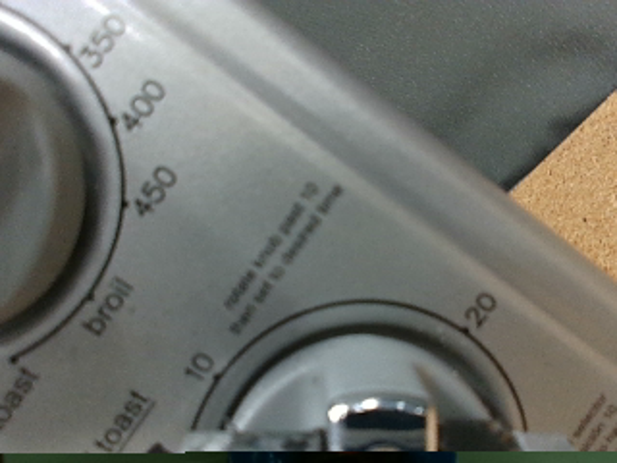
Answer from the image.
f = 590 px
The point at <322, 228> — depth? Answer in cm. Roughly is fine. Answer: 7 centimetres
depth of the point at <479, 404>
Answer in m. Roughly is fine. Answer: 0.07 metres
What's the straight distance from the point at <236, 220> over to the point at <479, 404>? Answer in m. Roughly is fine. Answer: 0.04 metres
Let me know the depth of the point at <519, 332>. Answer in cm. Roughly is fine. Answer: 7 centimetres
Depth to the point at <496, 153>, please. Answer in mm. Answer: 332 millimetres
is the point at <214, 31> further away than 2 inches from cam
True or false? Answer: true
